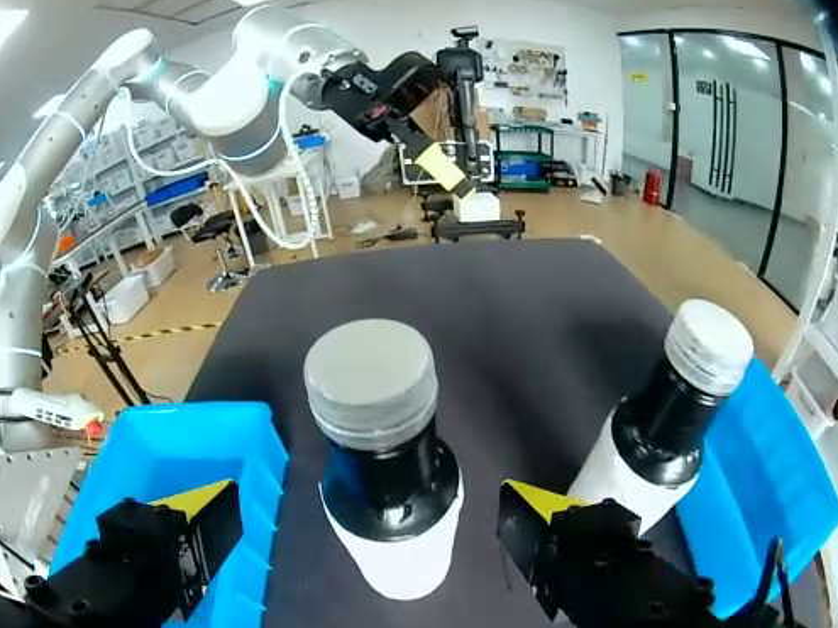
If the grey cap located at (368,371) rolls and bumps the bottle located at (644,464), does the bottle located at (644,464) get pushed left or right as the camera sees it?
right
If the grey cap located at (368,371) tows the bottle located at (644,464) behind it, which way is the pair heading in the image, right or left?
left
